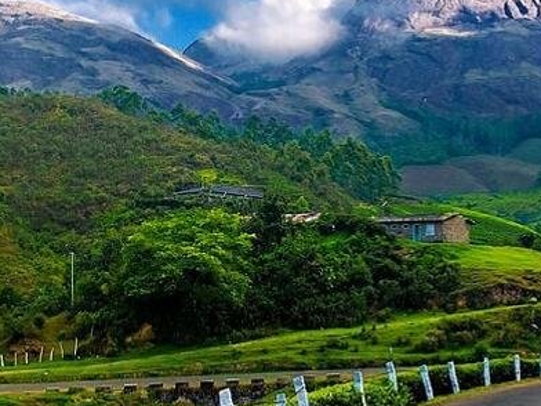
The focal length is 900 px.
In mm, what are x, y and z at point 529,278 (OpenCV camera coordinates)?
(19929, 5825, 68043)

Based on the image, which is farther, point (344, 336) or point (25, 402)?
point (344, 336)

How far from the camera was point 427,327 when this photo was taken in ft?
185

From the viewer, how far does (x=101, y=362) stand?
59.5m

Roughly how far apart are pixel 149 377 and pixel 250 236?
21575 millimetres

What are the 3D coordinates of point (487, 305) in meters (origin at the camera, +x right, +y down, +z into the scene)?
(15.77, 7.49, 64.36)

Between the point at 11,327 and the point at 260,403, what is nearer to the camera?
the point at 260,403

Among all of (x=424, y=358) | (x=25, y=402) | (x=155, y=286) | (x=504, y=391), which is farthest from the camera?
(x=155, y=286)

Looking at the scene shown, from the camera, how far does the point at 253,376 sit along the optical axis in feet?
160

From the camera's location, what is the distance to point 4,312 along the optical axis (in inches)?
3062

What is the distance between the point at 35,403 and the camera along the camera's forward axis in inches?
1668

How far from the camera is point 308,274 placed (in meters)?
67.3

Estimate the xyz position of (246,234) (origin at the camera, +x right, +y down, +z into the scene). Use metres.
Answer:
(-1.89, 2.47, 71.99)

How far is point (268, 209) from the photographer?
76.3 metres

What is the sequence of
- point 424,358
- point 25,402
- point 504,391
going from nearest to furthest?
1. point 504,391
2. point 25,402
3. point 424,358

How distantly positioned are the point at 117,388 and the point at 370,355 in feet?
49.7

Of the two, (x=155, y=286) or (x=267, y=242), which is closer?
(x=155, y=286)

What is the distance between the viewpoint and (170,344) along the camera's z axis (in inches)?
2468

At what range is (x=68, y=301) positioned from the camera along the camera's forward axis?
74022mm

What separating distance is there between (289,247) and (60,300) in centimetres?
1909

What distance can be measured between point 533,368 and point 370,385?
50.4 feet

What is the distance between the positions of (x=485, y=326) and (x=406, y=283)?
11506 millimetres

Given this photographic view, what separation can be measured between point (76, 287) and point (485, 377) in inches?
1920
